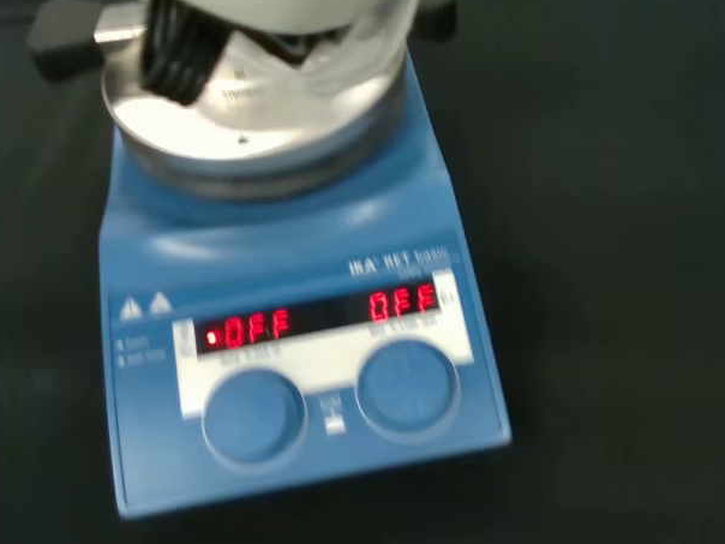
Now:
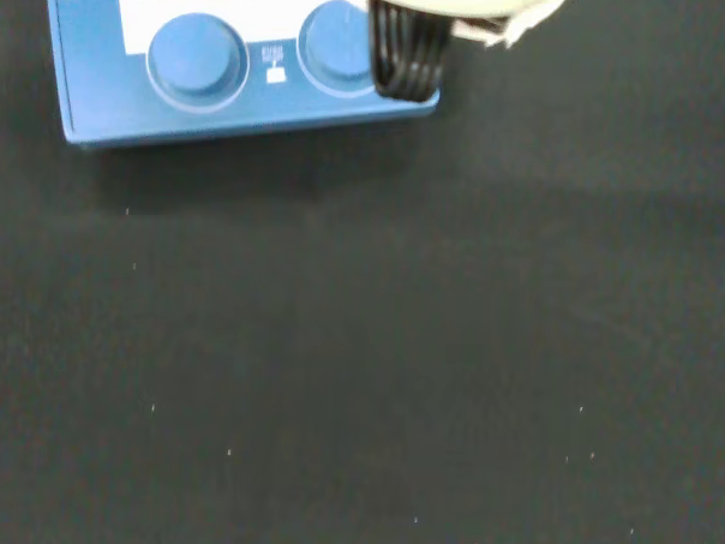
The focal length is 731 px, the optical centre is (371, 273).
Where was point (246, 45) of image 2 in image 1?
[303, 397]
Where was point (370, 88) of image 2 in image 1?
[435, 431]
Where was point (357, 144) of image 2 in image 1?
[426, 477]
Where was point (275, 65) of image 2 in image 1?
[334, 415]
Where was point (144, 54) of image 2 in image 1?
[200, 418]
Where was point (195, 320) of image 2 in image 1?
out of view
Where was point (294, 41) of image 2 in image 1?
[353, 389]
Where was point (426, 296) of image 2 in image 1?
out of view
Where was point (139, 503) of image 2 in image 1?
out of view
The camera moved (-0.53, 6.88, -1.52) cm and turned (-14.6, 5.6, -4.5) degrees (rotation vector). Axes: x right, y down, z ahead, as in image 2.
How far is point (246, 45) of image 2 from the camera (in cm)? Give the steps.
Same point in image 1: (303, 397)
Lens distortion: small
Without the rotation = (303, 397) rotated by (14.6, -5.6, 4.5) degrees = (228, 201)
Disparity in y = 201 - 45 = 156 px
Pixels from centre = 201 - 273 = -72 px
Depth = (focal length * move down - pixels from centre * move ahead) / disparity = (731 * 6.88 - (-72) * (-1.52)) / 156 = (5029.28 - 109.44) / 156 = 4919.84 / 156 = 31.5 cm
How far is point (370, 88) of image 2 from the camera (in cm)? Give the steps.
Same point in image 1: (435, 431)
Lens distortion: small
Without the rotation = (435, 431) rotated by (14.6, -5.6, 4.5) degrees = (357, 244)
Disparity in y = 244 - 88 = 156 px
Pixels from centre = 244 - 273 = -29 px
Depth = (focal length * move down - pixels from centre * move ahead) / disparity = (731 * 6.88 - (-29) * (-1.52)) / 156 = (5029.28 - 44.08) / 156 = 4985.2 / 156 = 32.0 cm
